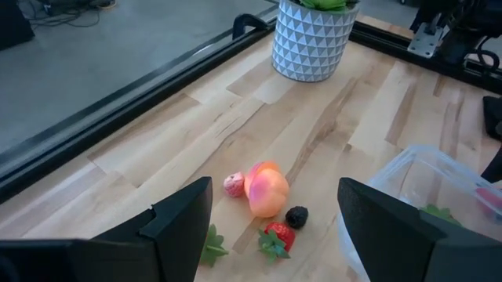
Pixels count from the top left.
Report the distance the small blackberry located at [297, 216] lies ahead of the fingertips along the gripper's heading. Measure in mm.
148 millimeters

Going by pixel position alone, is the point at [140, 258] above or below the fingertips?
below

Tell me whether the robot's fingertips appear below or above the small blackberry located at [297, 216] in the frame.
above

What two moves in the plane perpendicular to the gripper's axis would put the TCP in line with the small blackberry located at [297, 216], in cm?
right 4.0 centimeters; down 12.2 centimeters

